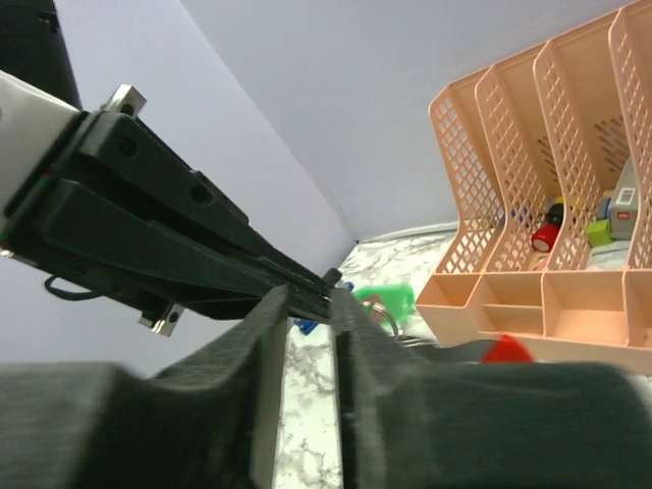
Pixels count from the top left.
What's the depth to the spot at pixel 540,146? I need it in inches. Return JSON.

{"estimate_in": 24.7}

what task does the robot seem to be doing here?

probably sorting small items

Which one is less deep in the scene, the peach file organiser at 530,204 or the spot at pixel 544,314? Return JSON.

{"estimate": "spot at pixel 544,314"}

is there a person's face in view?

No, there's no face in view.

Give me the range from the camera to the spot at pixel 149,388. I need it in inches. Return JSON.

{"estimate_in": 1.6}

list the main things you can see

A black robot gripper, a peach organiser with small items in its slots, a green object, some blue and red items, and a marbled surface.

